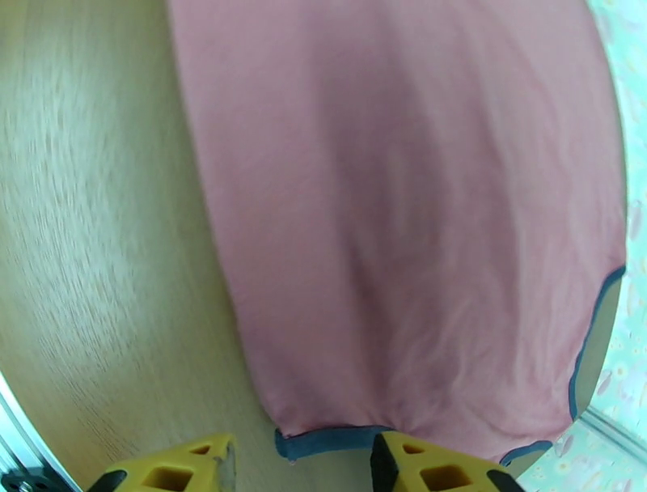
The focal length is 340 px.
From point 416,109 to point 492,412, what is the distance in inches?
10.79

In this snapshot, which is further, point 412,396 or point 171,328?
point 412,396

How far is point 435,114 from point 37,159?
201mm

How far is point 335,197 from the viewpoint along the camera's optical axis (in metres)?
0.157

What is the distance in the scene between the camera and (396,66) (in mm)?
148

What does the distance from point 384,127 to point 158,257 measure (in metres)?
0.123

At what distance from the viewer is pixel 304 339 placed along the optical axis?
0.565 feet

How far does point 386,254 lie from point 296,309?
0.179 ft

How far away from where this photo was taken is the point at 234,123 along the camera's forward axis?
0.132 m

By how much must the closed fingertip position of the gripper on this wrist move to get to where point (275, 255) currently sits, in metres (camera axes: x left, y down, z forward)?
(0.020, -0.055, 0.065)

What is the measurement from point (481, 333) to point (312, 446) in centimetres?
14.4

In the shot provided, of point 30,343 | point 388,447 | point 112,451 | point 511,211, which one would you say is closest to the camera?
point 388,447

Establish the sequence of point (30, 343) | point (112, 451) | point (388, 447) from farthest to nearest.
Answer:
point (112, 451) > point (30, 343) > point (388, 447)

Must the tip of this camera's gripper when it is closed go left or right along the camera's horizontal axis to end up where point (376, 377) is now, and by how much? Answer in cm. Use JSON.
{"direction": "right", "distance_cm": 3.6}

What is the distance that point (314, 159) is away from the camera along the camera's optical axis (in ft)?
0.487

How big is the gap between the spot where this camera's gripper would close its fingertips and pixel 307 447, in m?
0.118

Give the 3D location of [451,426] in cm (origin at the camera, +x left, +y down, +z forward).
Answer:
(-11.7, 13.3, 24.9)

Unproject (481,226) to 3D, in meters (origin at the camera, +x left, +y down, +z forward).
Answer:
(-0.107, -0.027, 0.196)

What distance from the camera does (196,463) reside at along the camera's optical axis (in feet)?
0.220

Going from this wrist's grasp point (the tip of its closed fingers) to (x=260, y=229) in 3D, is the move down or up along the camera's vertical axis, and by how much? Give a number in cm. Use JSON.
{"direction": "up", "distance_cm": 6.7}

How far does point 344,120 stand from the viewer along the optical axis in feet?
0.485

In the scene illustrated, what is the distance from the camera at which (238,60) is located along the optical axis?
12.3 cm

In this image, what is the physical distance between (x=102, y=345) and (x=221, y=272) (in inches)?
2.79

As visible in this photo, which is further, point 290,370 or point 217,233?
point 290,370

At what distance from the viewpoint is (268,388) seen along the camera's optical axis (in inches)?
6.79

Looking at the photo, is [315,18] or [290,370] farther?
[290,370]

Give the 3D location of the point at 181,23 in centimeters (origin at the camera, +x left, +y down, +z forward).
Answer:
(5.8, -10.8, 10.9)
